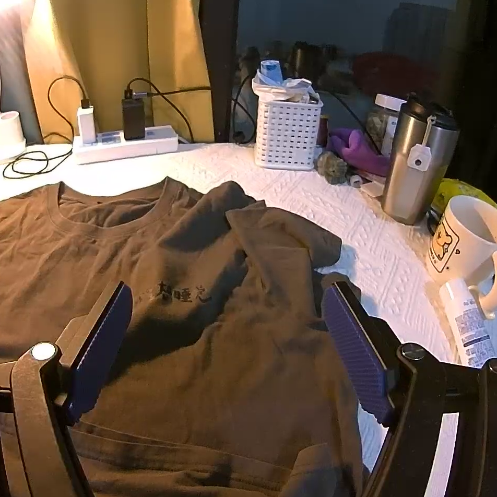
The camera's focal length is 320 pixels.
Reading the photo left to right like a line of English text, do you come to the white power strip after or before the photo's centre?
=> before
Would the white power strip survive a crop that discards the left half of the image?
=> no
